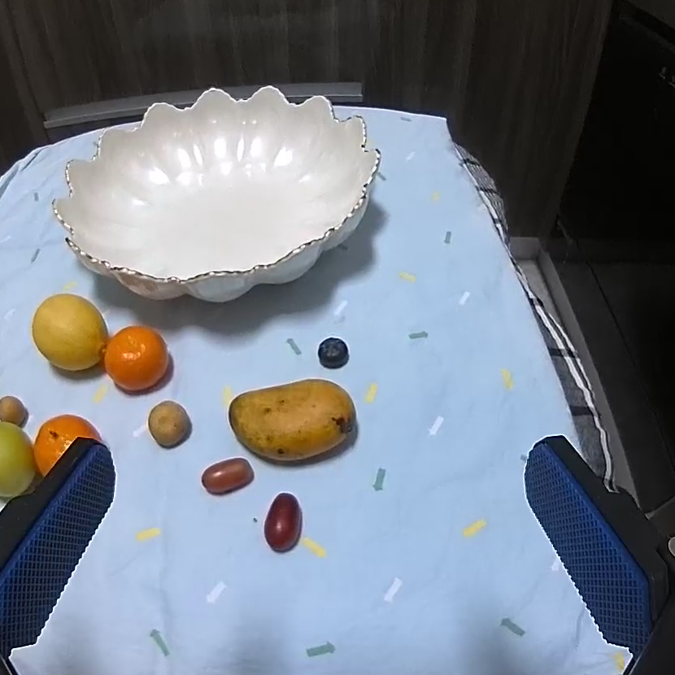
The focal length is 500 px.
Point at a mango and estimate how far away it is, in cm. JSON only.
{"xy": [304, 418], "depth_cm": 28.2}
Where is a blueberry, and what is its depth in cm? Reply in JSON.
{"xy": [332, 352], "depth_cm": 34.2}
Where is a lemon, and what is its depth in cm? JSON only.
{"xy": [69, 330], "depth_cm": 31.7}
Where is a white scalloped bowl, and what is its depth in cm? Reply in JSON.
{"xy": [214, 198], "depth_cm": 47.6}
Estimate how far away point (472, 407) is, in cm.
31.5
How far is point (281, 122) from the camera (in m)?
0.500
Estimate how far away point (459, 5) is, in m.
0.661
